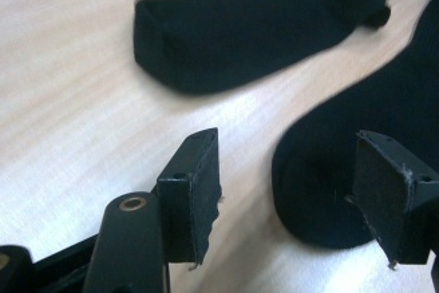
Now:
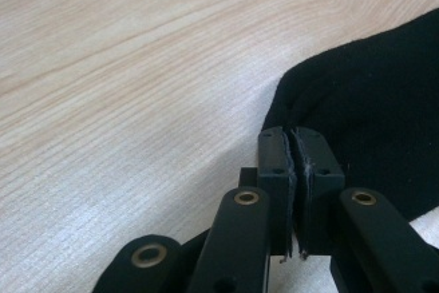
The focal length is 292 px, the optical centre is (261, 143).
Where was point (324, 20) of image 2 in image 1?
out of view
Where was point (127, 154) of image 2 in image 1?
[27, 34]
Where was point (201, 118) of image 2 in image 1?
[87, 18]
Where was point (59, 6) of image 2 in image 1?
out of view
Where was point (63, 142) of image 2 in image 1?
out of view
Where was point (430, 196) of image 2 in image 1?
[246, 67]
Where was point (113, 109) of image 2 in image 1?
[19, 9]
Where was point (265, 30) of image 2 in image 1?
out of view
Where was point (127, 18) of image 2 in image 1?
out of view
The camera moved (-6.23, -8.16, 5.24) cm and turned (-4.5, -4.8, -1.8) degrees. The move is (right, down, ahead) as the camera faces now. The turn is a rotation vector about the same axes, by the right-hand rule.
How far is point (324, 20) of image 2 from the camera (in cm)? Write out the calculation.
Match in image 1: out of view, so can't triangulate
Depth: about 15.5 cm
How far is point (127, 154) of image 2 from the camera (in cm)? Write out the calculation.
Match in image 1: (27, 34)
Lens distortion: small
Without the rotation = (27, 34) rotated by (4.5, 4.8, 1.8) degrees = (62, 8)
Disparity in y = 8 - 154 = -146 px
Pixels from centre = 8 - 143 = -135 px
Depth = (focal length * move down - pixels from centre * move ahead) / disparity = (292 * (-8.16) - (-135) * 5.24) / (-146) = (-2382.72 - (-707.4)) / (-146) = -1675.32 / (-146) = 11.5 cm
